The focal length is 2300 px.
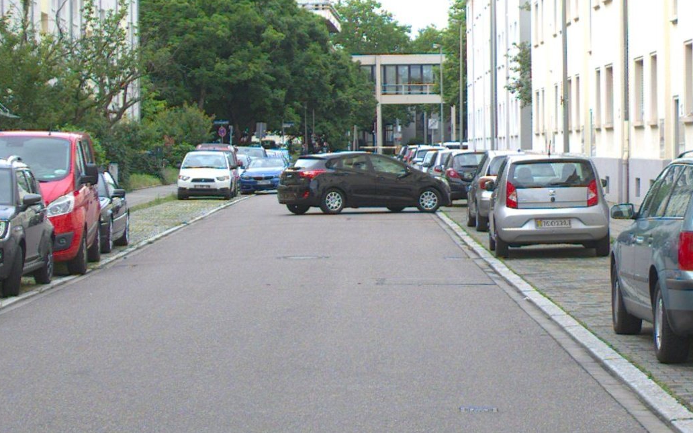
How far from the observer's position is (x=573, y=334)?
19.0m

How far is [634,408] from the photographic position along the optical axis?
13533 mm

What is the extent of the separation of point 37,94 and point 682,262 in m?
51.0

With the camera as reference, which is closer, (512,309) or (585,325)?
(585,325)

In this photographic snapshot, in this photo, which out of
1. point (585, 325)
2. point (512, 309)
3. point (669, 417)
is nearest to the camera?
point (669, 417)

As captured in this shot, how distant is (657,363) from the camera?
16.0 meters

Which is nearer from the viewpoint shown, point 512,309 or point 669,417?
point 669,417

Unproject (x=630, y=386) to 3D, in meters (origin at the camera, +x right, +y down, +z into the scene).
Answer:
(1.84, 1.10, 14.91)

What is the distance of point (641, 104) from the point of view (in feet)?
174

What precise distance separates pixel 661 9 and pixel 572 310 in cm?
2992

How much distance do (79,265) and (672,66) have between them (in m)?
19.9

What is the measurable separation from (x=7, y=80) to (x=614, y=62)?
18094mm

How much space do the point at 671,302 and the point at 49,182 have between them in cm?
1284

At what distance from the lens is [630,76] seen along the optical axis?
5626 cm

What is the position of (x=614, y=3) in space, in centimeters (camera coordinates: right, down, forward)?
(685, -539, 5853)

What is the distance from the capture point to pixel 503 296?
24.1 metres

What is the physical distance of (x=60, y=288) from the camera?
2771cm

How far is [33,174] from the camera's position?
27.8 m

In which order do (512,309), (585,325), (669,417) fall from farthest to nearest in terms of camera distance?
(512,309) > (585,325) > (669,417)

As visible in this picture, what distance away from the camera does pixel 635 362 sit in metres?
16.3

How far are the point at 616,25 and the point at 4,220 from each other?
115 feet

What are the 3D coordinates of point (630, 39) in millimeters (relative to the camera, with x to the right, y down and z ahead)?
(6795, -4224, 54920)
